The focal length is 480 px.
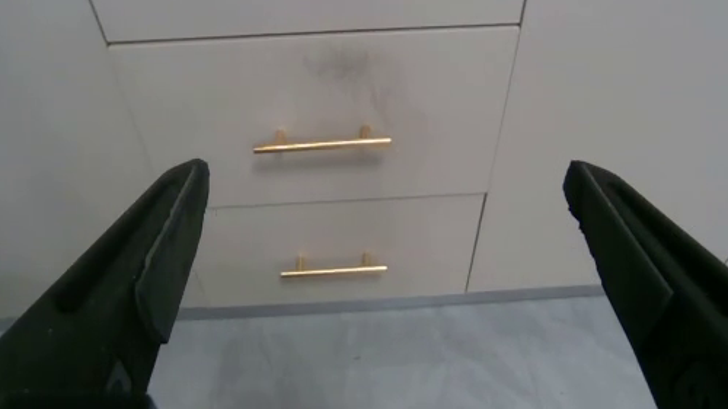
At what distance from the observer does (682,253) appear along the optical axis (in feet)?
0.296

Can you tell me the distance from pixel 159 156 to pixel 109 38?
0.486 feet

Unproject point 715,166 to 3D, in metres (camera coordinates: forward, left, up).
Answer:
(0.648, -0.477, 0.052)

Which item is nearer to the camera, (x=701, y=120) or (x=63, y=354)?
(x=63, y=354)

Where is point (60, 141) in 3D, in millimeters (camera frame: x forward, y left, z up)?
(523, 340, 70)

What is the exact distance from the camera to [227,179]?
0.587m

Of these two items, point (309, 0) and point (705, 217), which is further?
point (705, 217)

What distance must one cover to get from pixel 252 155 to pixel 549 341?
61.5 cm

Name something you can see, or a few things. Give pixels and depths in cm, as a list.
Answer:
- drawer fronts (321, 112): 53.0 cm

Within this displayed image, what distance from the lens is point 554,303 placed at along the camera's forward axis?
88.3 centimetres

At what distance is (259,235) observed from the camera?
66.9cm

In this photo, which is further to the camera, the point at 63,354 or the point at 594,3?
the point at 594,3

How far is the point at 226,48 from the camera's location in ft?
1.515

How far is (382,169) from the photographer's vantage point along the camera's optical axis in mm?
599

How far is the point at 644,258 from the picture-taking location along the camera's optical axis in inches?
3.57

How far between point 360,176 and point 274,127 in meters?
0.130

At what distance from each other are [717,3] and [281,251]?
0.593m

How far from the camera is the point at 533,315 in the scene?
2.864 ft
